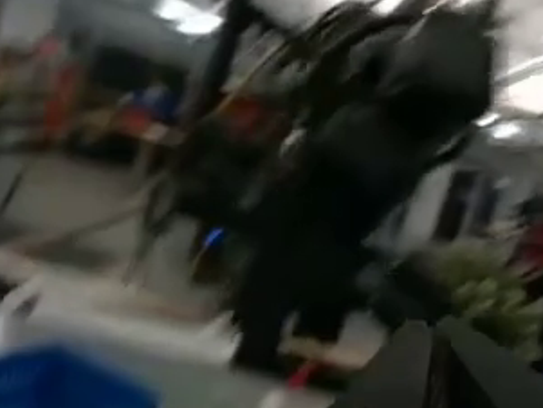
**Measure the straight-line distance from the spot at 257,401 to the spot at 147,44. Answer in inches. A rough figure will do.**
135

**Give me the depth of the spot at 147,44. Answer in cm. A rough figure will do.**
376

